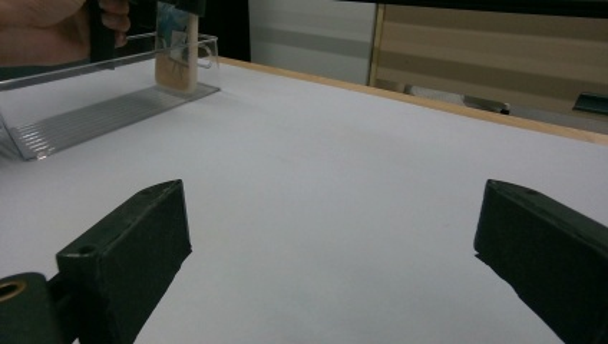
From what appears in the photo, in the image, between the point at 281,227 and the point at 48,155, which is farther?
the point at 48,155

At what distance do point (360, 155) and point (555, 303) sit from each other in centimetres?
24.5

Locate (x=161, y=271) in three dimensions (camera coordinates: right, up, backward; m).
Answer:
(-0.035, -0.024, -0.077)

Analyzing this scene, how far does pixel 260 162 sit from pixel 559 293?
0.827 feet

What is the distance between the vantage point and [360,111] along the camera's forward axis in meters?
0.406

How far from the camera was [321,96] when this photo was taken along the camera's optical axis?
0.449 meters

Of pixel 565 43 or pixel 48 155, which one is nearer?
pixel 48 155

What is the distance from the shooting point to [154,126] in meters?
0.363

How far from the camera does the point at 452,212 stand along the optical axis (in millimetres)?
240

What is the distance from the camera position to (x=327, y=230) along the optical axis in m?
0.223

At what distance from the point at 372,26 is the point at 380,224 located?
54.48 inches

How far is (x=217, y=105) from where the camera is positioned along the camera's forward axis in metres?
0.418

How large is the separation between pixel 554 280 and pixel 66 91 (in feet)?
1.545

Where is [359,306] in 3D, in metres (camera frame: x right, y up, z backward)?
(0.032, -0.074, -0.173)

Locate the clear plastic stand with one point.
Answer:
(108, 108)

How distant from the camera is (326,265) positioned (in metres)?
0.197

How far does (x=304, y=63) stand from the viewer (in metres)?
1.669

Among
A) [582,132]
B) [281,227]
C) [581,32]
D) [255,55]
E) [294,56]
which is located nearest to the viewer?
[281,227]
